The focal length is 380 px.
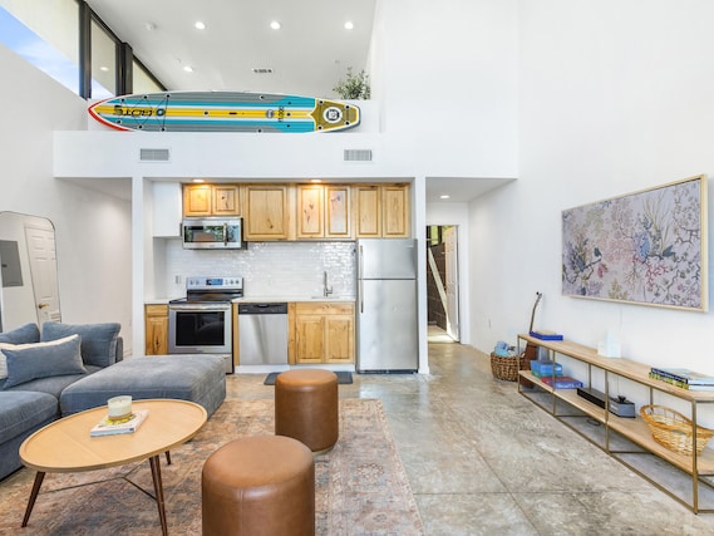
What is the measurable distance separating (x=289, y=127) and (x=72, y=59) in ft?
9.61

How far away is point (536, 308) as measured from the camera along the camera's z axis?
4.28m

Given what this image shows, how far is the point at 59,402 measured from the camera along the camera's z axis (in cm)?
264

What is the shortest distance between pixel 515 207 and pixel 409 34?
8.14ft

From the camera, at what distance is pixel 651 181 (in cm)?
278

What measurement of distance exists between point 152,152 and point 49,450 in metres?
3.74

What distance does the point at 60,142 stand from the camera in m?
4.32

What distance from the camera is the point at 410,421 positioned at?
3.22m

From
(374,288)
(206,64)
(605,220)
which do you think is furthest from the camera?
(206,64)

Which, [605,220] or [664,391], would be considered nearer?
[664,391]

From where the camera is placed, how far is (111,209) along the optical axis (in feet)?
17.9

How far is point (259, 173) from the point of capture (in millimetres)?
4580

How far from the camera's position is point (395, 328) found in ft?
15.3

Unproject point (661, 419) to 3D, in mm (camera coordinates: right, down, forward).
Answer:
(1910, 954, 2446)

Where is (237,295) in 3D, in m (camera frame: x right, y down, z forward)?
(-1.66, 0.38, 5.14)

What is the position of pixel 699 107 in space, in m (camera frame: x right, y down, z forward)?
(2.11, -0.99, 2.42)

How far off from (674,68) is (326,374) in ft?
10.4

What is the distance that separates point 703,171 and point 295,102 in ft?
13.4

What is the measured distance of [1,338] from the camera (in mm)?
2875

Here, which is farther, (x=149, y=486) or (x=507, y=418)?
(x=507, y=418)

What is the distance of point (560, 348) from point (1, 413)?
4.02m

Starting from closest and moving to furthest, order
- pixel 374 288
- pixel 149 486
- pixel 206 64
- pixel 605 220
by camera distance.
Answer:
pixel 149 486 < pixel 605 220 < pixel 374 288 < pixel 206 64
